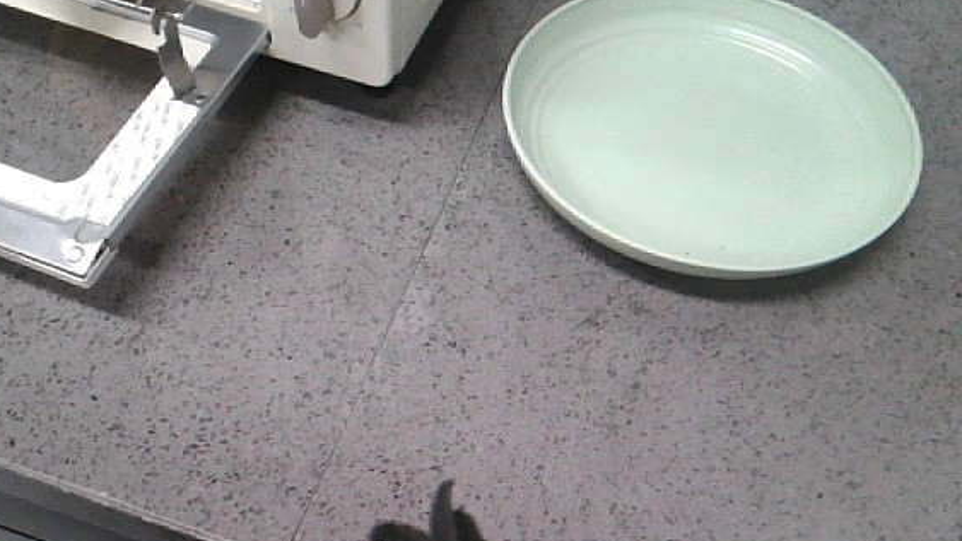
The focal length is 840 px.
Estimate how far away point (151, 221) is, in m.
0.398
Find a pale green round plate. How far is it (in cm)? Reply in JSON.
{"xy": [709, 123], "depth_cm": 43.4}
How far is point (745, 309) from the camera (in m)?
0.378
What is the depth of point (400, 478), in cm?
33.2
